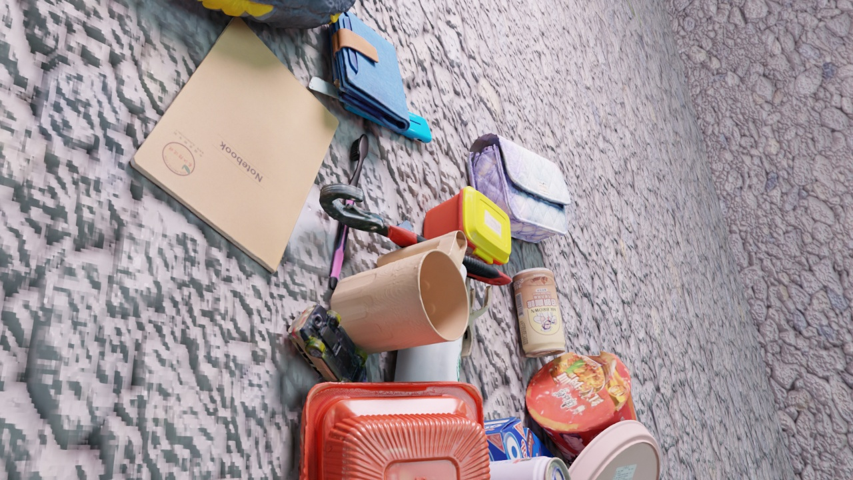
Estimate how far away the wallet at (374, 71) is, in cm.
69.3
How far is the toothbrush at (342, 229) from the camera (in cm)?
62.9
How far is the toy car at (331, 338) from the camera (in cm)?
53.5
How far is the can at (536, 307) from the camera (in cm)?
84.8
